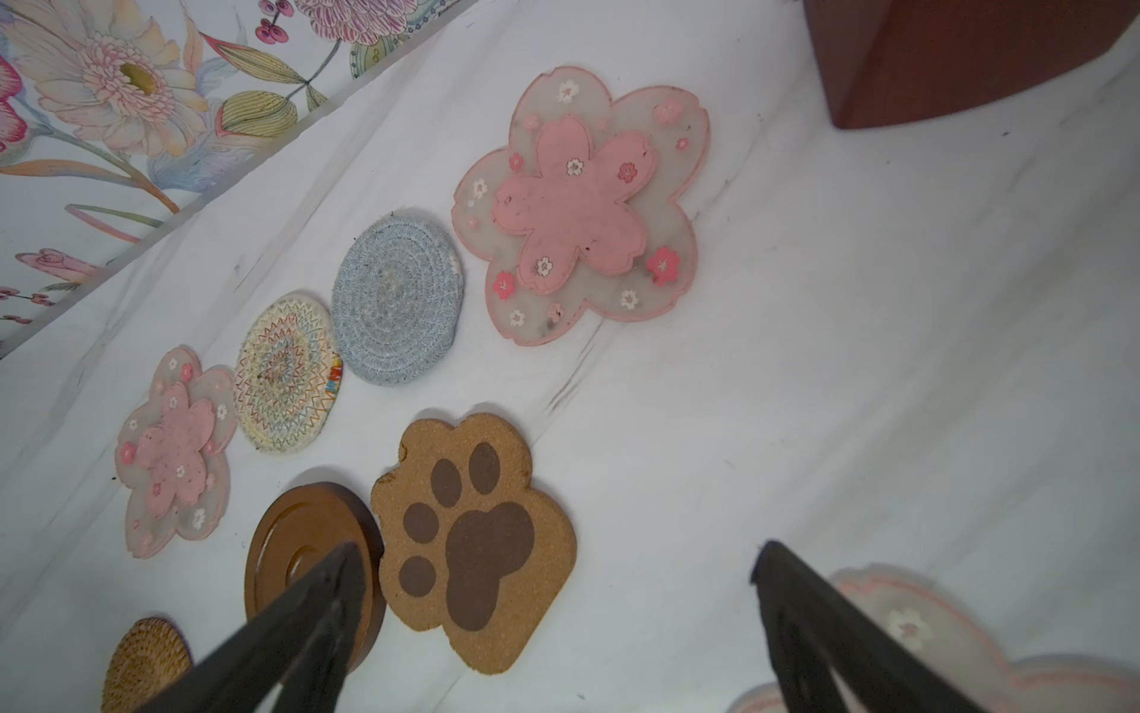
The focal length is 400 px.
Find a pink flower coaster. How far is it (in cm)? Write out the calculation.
Position in the image: (576, 221)
Endpoints: (563, 333), (591, 73)
Span in pixels = √((591 − 563)² + (333 − 73)²) = 262 px
Physical span ≈ 14.4 cm
Distance from the camera = focal length × physical span ÷ span in pixels = 400 × 14.4 ÷ 262 = 22.0 cm
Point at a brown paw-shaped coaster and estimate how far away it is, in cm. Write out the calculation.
Position in the image: (481, 545)
Endpoints: (409, 626), (525, 443)
Span in pixels = √((525 − 409)² + (626 − 443)²) = 217 px
Physical span ≈ 11.6 cm
Distance from the camera = focal length × physical span ÷ span in pixels = 400 × 11.6 ÷ 217 = 21.4 cm
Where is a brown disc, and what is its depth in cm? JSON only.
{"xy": [318, 516], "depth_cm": 24.8}
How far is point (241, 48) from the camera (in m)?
0.308
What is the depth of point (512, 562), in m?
0.204
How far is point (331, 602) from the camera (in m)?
0.082
